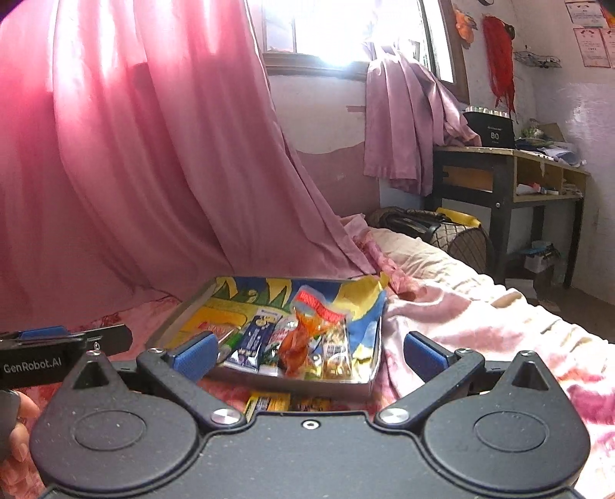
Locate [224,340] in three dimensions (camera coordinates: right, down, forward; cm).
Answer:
(-13.5, 12.0, 42.5)

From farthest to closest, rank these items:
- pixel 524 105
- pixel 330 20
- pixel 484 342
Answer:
pixel 524 105
pixel 330 20
pixel 484 342

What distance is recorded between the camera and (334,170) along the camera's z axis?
0.885 metres

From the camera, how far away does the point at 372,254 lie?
2.142ft

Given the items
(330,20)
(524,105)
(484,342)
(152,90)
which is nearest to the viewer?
(484,342)

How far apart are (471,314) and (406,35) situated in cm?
114.4

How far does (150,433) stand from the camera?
0.045m

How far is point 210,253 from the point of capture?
0.708m

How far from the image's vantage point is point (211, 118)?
58.6 cm

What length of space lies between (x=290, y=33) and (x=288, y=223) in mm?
646

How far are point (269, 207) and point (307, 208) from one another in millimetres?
95

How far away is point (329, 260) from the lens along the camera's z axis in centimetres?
70.8

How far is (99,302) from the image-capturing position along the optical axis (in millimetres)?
528

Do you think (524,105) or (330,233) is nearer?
(330,233)

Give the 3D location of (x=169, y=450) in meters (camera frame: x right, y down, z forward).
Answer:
(-0.027, 0.036, 0.042)

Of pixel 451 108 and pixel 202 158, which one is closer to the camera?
pixel 202 158

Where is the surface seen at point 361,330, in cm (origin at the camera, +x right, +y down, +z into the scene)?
(8.0, 10.7, 44.8)

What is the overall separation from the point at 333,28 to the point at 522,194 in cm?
85.5

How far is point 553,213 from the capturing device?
1.359 m

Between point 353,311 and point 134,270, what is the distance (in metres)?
0.534

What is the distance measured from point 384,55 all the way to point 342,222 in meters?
0.637

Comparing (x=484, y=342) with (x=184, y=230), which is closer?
(x=484, y=342)

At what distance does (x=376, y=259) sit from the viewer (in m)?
0.628
